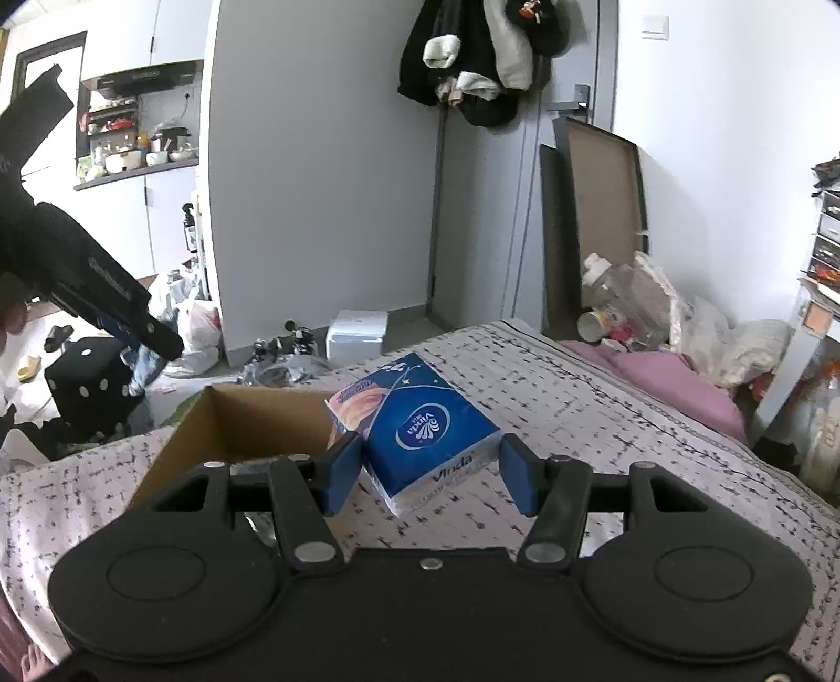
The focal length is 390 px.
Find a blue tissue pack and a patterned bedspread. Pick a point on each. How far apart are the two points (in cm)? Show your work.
Blue tissue pack: pixel (427, 436), depth ≈ 13.6 cm
Patterned bedspread: pixel (564, 406), depth ≈ 49.7 cm
Gap in the image plane ≈ 18.5 cm
Depth gap = 49.7 - 13.6 = 36.1 cm
Total distance = √(gap in the image plane² + depth gap²) = √(18.5² + 36.1²) = 40.6 cm
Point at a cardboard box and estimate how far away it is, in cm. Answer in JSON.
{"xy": [234, 422], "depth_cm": 37.3}
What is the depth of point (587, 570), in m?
0.050
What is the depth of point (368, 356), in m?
1.375
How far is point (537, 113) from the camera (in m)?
1.079
